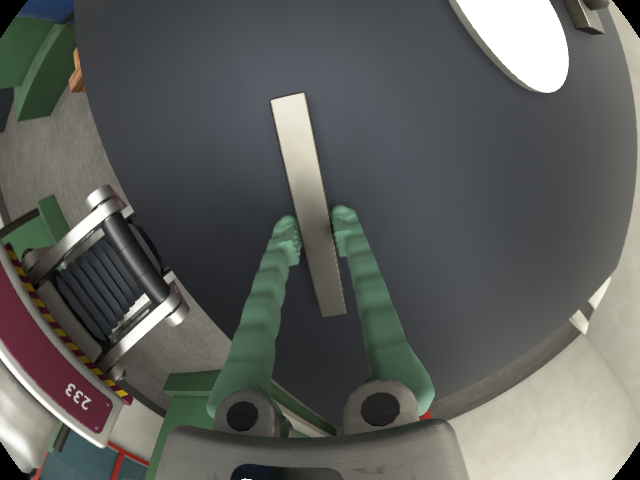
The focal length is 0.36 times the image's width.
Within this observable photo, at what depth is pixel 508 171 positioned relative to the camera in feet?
0.510

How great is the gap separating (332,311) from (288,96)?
17.1cm

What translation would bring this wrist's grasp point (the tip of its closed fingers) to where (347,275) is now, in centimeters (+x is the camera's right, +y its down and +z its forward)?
(2.7, 4.2, 2.6)

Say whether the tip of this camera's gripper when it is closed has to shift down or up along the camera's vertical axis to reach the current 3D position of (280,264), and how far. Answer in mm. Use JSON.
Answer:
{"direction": "down", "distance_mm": 23}

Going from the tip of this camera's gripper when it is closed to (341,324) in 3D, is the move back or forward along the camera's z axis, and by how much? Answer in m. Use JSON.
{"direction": "forward", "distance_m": 0.054}

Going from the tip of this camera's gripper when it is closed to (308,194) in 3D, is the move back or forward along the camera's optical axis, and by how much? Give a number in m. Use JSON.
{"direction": "back", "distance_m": 0.025}

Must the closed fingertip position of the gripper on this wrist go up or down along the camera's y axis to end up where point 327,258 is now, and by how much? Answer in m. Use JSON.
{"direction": "down", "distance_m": 0.024}

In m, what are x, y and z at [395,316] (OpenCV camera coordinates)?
(0.025, 0.025, 0.070)

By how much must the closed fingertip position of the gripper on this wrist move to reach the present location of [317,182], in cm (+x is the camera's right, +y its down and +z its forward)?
(0.1, -2.7, -2.8)

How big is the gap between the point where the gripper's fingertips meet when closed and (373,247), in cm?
5.2

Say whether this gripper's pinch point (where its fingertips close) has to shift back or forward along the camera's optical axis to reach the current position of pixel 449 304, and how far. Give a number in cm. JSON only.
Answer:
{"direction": "forward", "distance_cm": 4.8}

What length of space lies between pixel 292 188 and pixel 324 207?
0.99 inches

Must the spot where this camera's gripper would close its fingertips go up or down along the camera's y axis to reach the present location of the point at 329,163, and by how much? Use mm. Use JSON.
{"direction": "up", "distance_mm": 45}

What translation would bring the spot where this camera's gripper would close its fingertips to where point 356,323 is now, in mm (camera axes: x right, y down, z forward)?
(41, 98, 54)

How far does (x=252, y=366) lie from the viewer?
0.062 meters

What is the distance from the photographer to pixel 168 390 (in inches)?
57.62

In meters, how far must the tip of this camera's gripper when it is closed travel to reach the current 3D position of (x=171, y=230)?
0.133

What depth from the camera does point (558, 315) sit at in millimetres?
268

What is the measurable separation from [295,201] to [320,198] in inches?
0.66

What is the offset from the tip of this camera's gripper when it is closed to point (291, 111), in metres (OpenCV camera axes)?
(-0.015, -0.069, -0.049)
